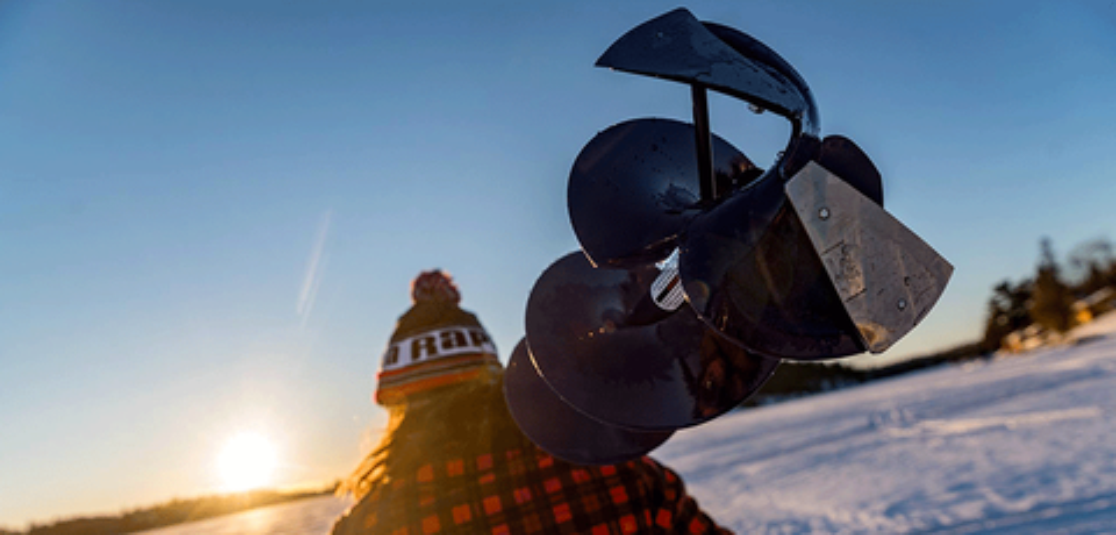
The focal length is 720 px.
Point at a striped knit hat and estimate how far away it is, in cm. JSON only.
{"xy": [433, 343], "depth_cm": 148.9}
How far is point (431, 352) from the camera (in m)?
1.463
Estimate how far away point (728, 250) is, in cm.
65.5
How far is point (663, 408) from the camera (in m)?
0.849
